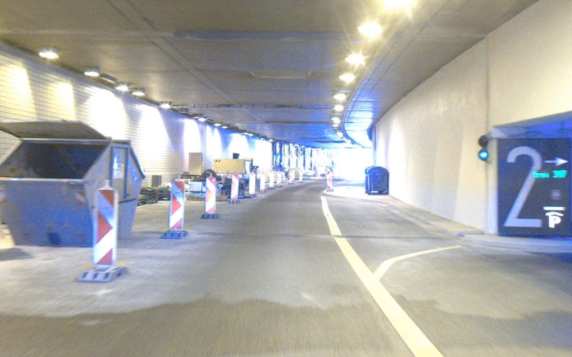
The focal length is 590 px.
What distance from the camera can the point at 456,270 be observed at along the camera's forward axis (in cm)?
932

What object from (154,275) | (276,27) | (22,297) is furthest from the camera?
(276,27)

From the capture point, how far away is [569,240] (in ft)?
41.4

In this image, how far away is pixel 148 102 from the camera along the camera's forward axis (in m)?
27.6

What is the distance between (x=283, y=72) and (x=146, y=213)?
6.20 metres

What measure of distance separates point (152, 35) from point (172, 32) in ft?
1.78

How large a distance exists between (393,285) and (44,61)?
1294 centimetres

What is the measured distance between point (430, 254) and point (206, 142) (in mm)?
31330

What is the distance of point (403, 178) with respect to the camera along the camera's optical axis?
26246 millimetres

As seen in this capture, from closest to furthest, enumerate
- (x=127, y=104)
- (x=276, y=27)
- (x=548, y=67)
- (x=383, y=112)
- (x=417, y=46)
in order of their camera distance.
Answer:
(x=548, y=67) < (x=276, y=27) < (x=417, y=46) < (x=127, y=104) < (x=383, y=112)

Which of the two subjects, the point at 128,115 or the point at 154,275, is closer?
the point at 154,275

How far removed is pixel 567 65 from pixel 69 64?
14418 mm

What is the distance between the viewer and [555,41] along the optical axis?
10.2m

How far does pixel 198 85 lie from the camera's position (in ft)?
74.5

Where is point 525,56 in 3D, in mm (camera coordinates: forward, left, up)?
(11504, -4629, 2250)

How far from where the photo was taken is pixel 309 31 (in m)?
13.4

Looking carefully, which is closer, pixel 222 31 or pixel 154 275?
pixel 154 275

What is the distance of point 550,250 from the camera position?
11.8 metres

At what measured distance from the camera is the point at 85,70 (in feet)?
61.5

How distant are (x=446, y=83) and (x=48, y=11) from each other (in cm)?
1119

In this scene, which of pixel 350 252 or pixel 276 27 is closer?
pixel 350 252

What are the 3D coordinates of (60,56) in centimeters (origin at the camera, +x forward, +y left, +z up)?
(1669, 635, 330)

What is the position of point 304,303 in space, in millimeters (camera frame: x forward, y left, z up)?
(6942, -218, -1388)
